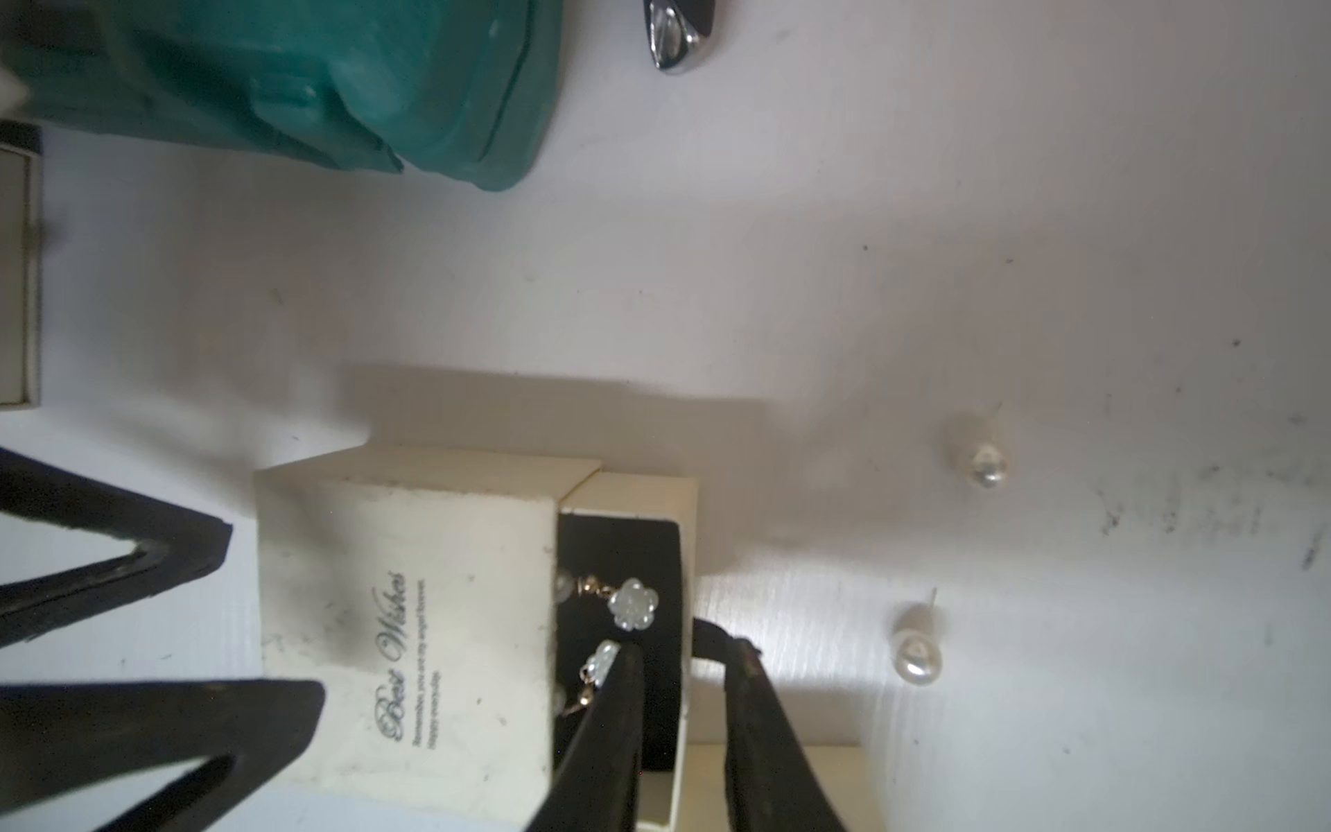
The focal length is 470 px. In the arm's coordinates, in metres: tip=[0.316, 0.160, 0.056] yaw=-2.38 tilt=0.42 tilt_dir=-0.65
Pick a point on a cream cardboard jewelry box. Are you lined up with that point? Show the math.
Cream cardboard jewelry box: pixel (404, 539)
Where the gripper would land: (674, 642)
Error right in the image: about -0.063 m
Error up in the image: about 0.022 m
Image right, in the arm's axes = (cos(yaw), sin(yaw)) = (cos(-2.38), sin(-2.38)) = (-0.724, -0.690)
Image up, in the arm's axes = (-sin(yaw), cos(yaw)) = (0.690, -0.724)
Move = error right * image right + error up * image up = -0.063 * (-0.724, -0.690) + 0.022 * (0.690, -0.724) = (0.061, 0.028) m
Target = tip + move = (0.316, 0.160) + (0.061, 0.028) = (0.377, 0.188) m
Length of the move = sqrt(0.061^2 + 0.028^2) = 0.067 m
Lined up (within 0.02 m)? 0.067 >= 0.02, so no
